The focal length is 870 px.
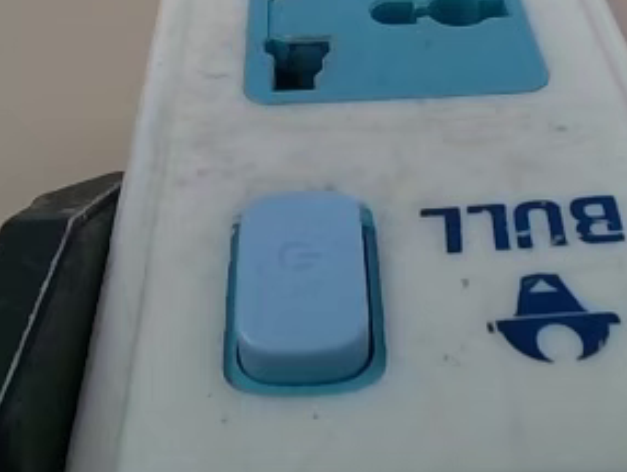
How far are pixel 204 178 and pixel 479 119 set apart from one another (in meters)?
0.028

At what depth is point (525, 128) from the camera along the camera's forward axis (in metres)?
0.085

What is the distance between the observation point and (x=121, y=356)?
7.1 centimetres

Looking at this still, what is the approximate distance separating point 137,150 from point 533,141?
39 millimetres

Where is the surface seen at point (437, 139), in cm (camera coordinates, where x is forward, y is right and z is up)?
(8.4, 1.2, 1.0)

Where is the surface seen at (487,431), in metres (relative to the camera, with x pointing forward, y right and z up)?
(0.066, 0.013, -0.014)

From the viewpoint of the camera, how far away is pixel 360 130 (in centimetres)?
8.5

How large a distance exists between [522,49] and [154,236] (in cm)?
4.6

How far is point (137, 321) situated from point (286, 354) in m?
0.014

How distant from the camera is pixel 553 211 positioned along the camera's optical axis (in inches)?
3.08

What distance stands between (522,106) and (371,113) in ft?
0.051

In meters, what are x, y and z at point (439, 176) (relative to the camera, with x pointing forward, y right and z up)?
(0.081, 0.012, 0.006)

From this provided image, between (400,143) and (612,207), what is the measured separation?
0.021 meters

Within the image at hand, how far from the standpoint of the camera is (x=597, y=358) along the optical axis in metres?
0.069

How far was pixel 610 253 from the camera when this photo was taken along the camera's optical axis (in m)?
0.075

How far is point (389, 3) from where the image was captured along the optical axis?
0.102 m

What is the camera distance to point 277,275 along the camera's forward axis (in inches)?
2.79

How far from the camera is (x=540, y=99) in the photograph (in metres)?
0.088
